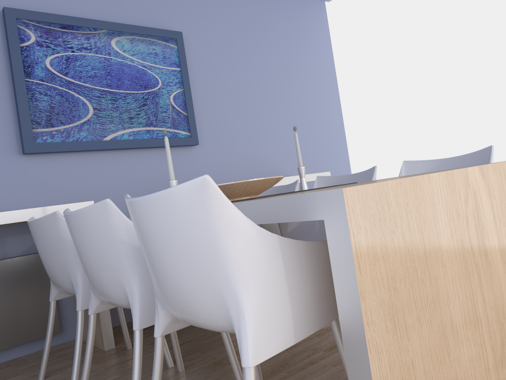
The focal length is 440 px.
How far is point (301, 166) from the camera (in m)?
2.26
